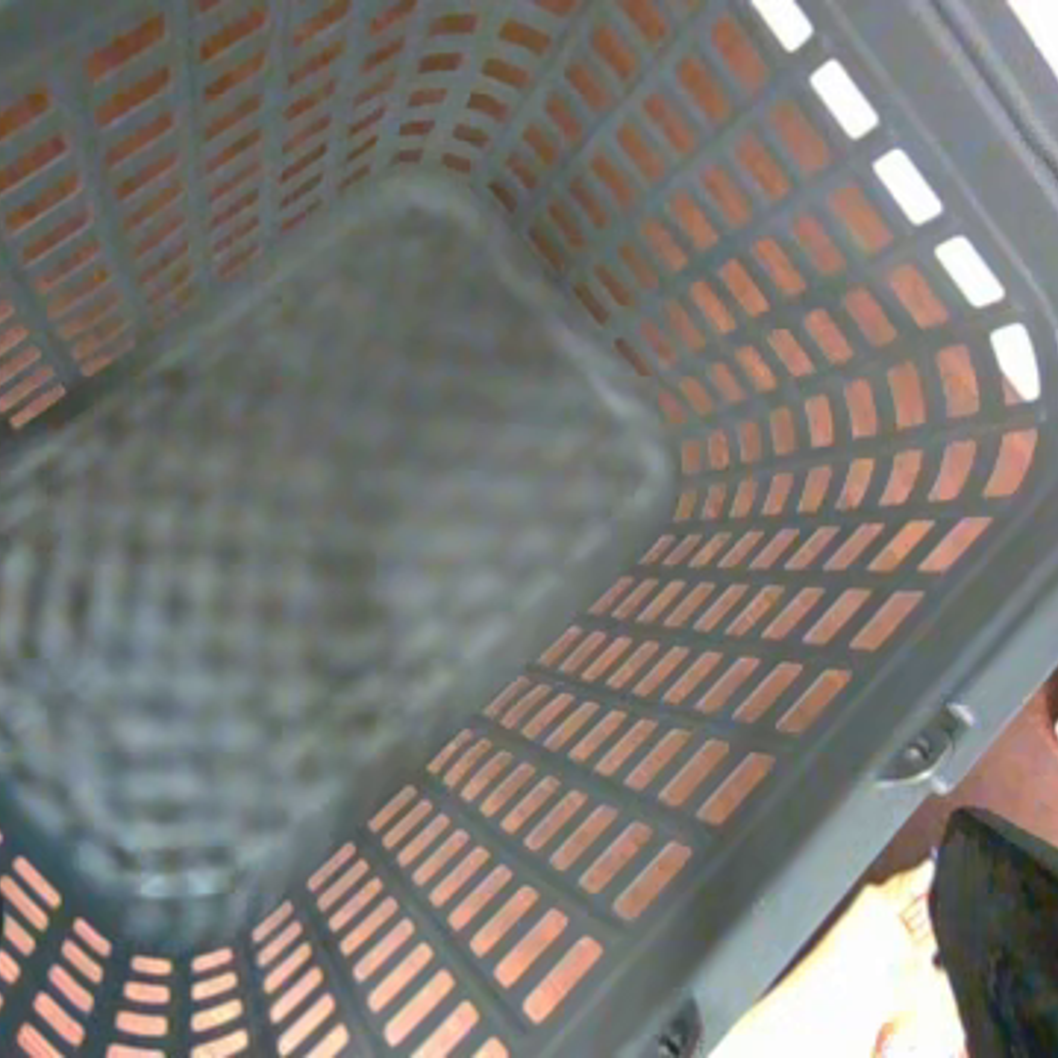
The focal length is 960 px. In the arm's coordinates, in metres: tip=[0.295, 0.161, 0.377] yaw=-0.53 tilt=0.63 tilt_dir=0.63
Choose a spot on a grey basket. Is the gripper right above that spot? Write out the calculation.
Grey basket: at (383, 459)
Going straight down, the gripper lands at: (249, 689)
Gap right in the picture ~ 0.060 m
Gap up in the picture ~ 0.111 m
Picture right, in the arm's axes = (cos(yaw), sin(yaw)) = (cos(-0.53), sin(-0.53)) = (0.863, -0.506)
Picture up, in the arm's axes = (-sin(yaw), cos(yaw)) = (0.506, 0.863)
Move = gap right * picture right + gap up * picture up = 0.060 * (0.863, -0.506) + 0.111 * (0.506, 0.863) = (0.108, 0.065) m
New position = tip + move = (0.295, 0.161) + (0.108, 0.065) = (0.403, 0.226) m
Length of the move = sqrt(0.108**2 + 0.065**2) = 0.126 m
Lined up (within 0.02 m)? 0.126 >= 0.02, so no
